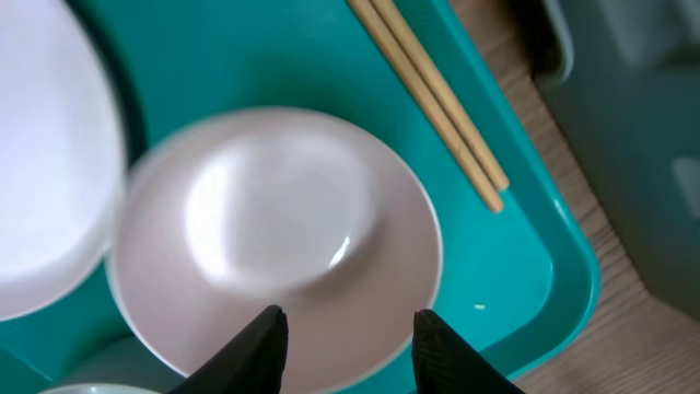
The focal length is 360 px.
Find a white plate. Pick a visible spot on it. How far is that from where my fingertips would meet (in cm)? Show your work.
Where the fingertips would meet: pixel (347, 324), depth ≈ 9.5 cm
White plate: pixel (280, 213), depth ≈ 16.6 cm
Ahead = object depth - fingertip depth = 16.6 - 9.5 = 7.1 cm
Right of the fingertips ≈ -3.2 cm
Down from the fingertips ≈ -2.7 cm
Distance = √(ahead² + right² + down²) = √(7.1² + (-3.2)² + (-2.7)²) = 8.2 cm
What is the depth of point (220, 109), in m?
0.157
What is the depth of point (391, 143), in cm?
16.3
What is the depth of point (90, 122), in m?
0.150
